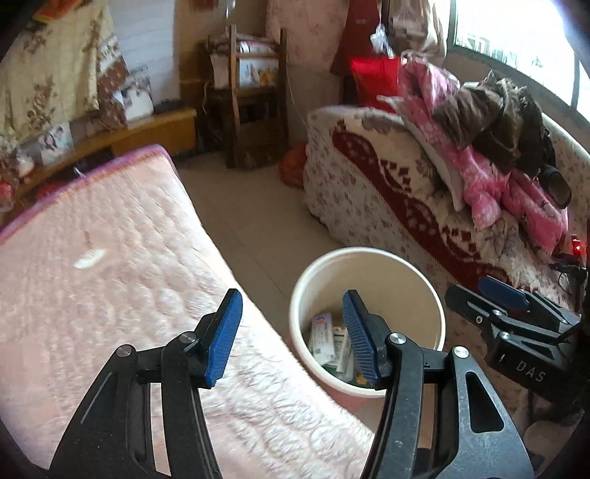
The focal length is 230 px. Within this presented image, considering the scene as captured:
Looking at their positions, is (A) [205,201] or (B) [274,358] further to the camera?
(A) [205,201]

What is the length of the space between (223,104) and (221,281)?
4.122 ft

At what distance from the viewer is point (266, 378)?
17.4cm

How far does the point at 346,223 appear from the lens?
0.828 meters

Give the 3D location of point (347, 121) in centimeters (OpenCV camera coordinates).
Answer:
(17.0, -36.4, 60.8)

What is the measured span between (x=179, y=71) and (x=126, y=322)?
5.412 feet

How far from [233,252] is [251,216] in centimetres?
23.3

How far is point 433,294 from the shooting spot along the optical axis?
1.122ft

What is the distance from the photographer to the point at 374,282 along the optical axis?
1.462 feet

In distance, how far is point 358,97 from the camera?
0.782 metres

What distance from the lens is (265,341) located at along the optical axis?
0.204 m

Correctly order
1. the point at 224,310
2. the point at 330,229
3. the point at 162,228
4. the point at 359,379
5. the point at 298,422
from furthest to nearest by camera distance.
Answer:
the point at 330,229, the point at 359,379, the point at 162,228, the point at 298,422, the point at 224,310

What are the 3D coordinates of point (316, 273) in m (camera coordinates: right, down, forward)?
(0.043, 0.055, 0.382)

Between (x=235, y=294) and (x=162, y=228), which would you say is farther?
(x=162, y=228)

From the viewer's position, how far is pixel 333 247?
92.8cm

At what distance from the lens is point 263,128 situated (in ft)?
4.083

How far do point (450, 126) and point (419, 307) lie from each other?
1.430ft

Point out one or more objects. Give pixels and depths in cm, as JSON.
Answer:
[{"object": "pink quilted mattress", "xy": [111, 265], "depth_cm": 24.3}]
